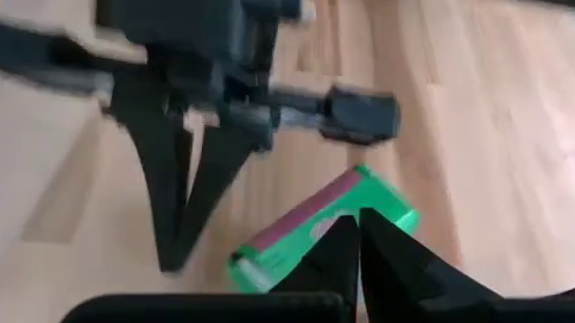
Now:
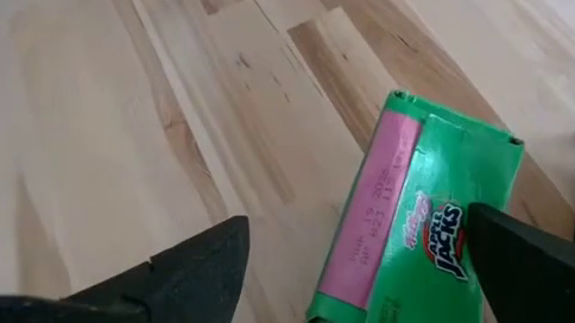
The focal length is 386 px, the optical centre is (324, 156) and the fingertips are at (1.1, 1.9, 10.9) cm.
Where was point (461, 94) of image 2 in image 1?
[437, 218]
